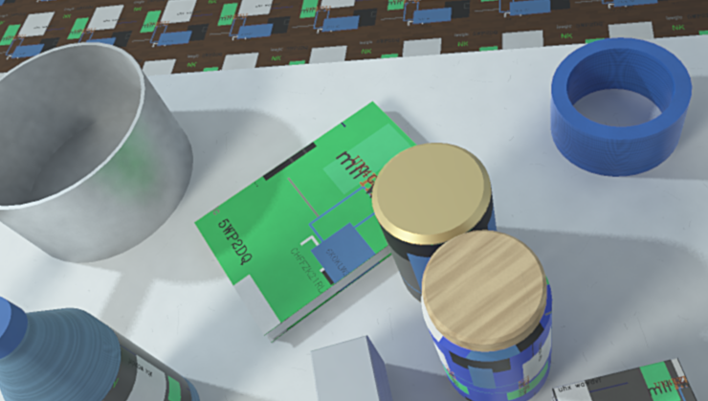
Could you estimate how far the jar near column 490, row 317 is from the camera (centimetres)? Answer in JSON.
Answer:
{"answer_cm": 34.2}
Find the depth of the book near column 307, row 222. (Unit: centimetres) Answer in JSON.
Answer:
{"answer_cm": 52.9}
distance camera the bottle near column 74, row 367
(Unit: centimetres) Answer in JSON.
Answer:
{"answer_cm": 36.5}
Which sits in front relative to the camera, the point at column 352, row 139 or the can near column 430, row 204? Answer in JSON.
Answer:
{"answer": "can near column 430, row 204"}
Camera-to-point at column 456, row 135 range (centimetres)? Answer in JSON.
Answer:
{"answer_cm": 55.9}
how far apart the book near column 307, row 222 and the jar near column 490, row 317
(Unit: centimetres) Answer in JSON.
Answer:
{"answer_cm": 22.0}
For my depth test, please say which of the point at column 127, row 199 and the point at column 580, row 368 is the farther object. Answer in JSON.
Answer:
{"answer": "point at column 127, row 199"}
